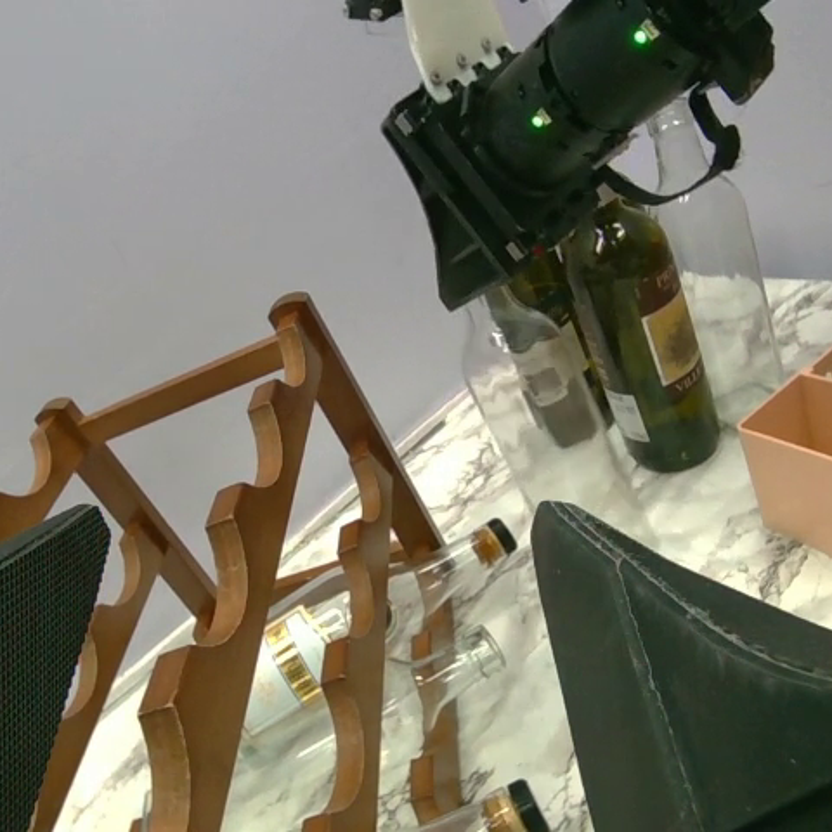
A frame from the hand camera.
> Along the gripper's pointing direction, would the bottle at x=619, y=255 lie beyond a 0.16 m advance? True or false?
True.
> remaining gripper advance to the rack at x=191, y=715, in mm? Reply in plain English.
Depth-wise, along the approach, the rack at x=191, y=715 lies in front of the fingers by 6 mm.
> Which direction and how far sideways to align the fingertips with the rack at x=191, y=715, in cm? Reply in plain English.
The off-center distance of the rack at x=191, y=715 from the gripper centerline is 4.7 cm left.
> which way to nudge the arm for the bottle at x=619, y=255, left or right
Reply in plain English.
From the hand's current position, the bottle at x=619, y=255 is to the right.
